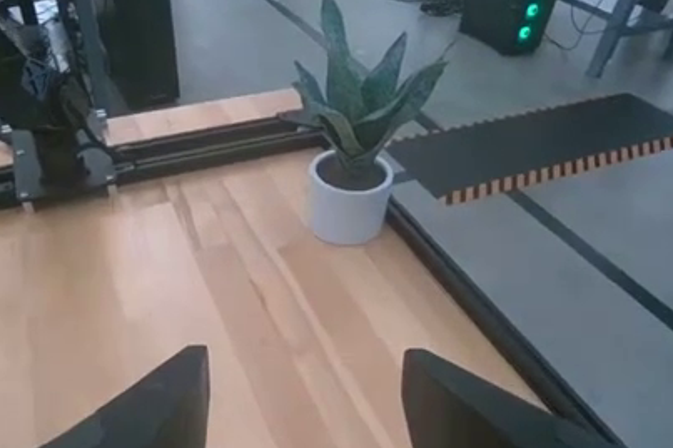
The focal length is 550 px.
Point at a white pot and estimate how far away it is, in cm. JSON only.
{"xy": [348, 213], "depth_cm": 62.0}
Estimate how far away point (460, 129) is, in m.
2.649
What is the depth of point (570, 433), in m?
0.070
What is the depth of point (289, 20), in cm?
373.8
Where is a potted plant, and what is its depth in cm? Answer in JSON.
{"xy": [358, 107], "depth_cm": 54.8}
